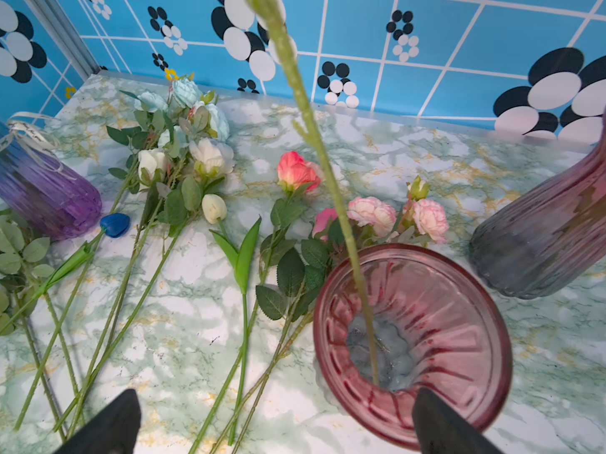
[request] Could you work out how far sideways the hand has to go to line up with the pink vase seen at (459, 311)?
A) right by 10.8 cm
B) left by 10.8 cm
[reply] A)
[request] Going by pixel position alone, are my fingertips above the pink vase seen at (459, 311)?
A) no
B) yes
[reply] A)
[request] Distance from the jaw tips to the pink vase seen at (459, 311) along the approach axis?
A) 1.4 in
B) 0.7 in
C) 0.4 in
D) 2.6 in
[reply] D)
